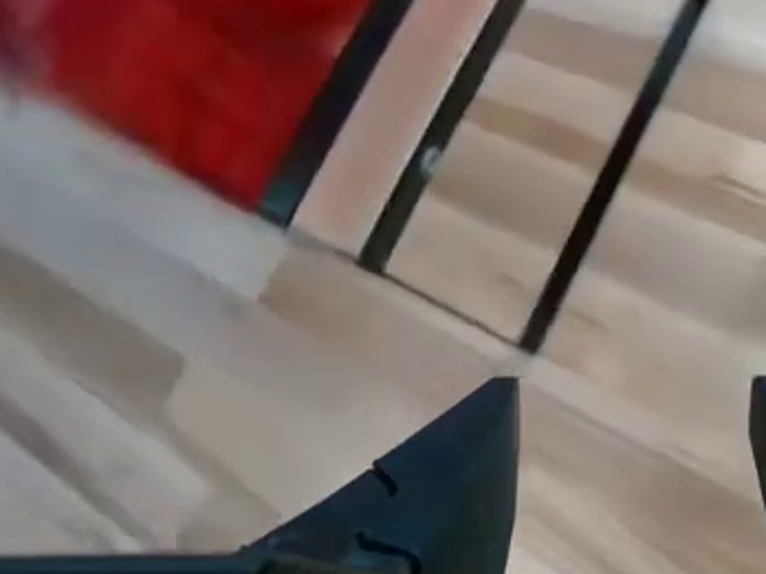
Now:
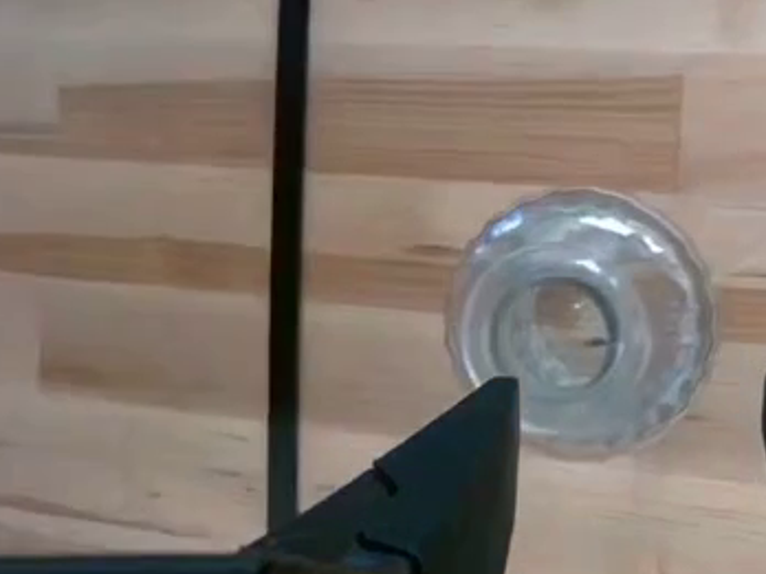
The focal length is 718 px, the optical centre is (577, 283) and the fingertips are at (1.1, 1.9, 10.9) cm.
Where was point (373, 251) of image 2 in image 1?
[687, 170]
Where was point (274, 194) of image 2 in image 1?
[631, 112]
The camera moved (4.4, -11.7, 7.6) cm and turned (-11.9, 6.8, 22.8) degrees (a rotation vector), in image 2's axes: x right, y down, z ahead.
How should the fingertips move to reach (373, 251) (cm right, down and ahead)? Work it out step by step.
Match in image 1: (687, 170)
Lens distortion: small
Without the rotation = (687, 170) rotated by (11.9, -6.8, -22.8) degrees = (521, -4)
Parallax in y = -4 - 251 = -255 px
Pixels from centre = -4 - 283 = -287 px
Depth = (focal length * move down - pixels from centre * move ahead) / parallax = (718 * (-11.7) - (-287) * 7.6) / (-255) = (-8400.6 - (-2181.2)) / (-255) = -6219.4 / (-255) = 24.4 cm
Right of the camera = (x - centre x) * depth / focal length = (373 - 577) * 24.4 / 718 = -6.9 cm
Down from the camera = (y - centre y) * depth / focal length = (251 - 283) * 24.4 / 718 = -1.1 cm
Offset = (right, down, depth) - fingertips = (-6.9, -1.1, 24.4) - (1.1, 1.9, 10.9) = (-8.0, -3.0, 13.5) cm
Would closing now pinch that exact spot? no
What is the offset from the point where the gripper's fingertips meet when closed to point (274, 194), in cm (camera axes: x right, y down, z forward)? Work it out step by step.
Match in image 1: (631, 112)
Lens distortion: small
Without the rotation = (631, 112) rotated by (11.9, -6.8, -22.8) degrees = (441, -44)
Parallax in y = -44 - 194 = -238 px
Pixels from centre = -44 - 283 = -327 px
Depth = (focal length * move down - pixels from centre * move ahead) / parallax = (718 * (-11.7) - (-327) * 7.6) / (-238) = (-8400.6 - (-2485.2)) / (-238) = -5915.4 / (-238) = 24.9 cm
Right of the camera = (x - centre x) * depth / focal length = (274 - 577) * 24.9 / 718 = -10.5 cm
Down from the camera = (y - centre y) * depth / focal length = (194 - 283) * 24.9 / 718 = -3.1 cm
Offset = (right, down, depth) - fingertips = (-10.5, -3.1, 24.9) - (1.1, 1.9, 10.9) = (-11.6, -5.0, 14.0) cm
Would closing now pinch that exact spot? no
